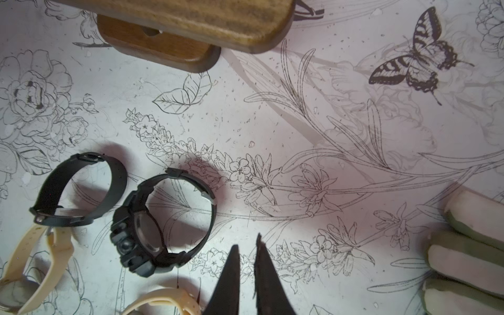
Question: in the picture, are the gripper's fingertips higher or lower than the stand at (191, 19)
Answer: lower

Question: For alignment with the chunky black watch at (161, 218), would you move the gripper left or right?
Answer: left

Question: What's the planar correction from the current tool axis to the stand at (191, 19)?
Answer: left 3.5 centimeters, then up 10.8 centimeters

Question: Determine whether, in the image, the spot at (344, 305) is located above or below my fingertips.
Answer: below

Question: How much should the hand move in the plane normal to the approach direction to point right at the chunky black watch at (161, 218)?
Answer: left 8.8 centimeters, then down 4.6 centimeters

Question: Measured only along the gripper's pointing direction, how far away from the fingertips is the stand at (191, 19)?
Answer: ~6.5 centimeters

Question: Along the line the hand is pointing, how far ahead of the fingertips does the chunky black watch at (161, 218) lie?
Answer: ~7.0 centimeters

